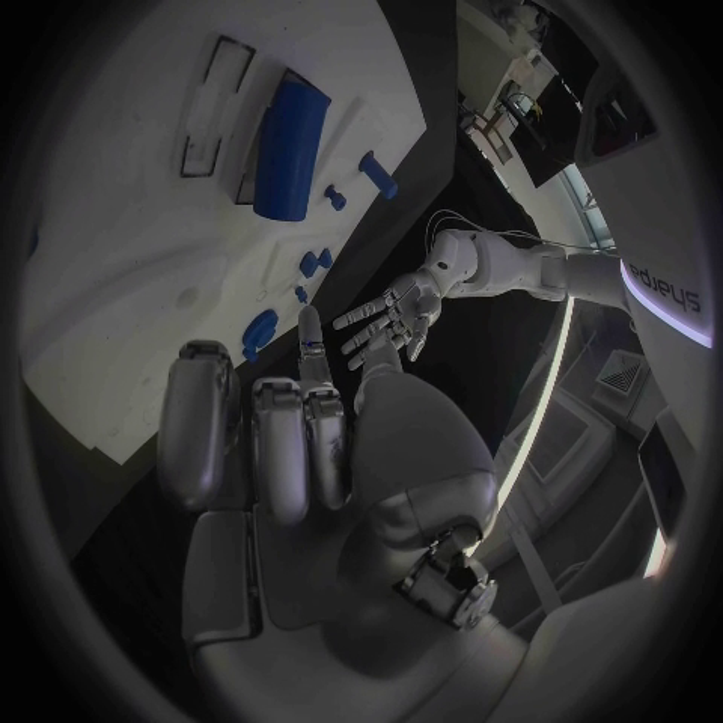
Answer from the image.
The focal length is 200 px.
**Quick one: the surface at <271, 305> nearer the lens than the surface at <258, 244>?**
no

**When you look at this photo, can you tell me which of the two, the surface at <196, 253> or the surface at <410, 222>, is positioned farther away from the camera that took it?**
the surface at <410, 222>

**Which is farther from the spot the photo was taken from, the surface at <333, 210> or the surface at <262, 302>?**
the surface at <262, 302>

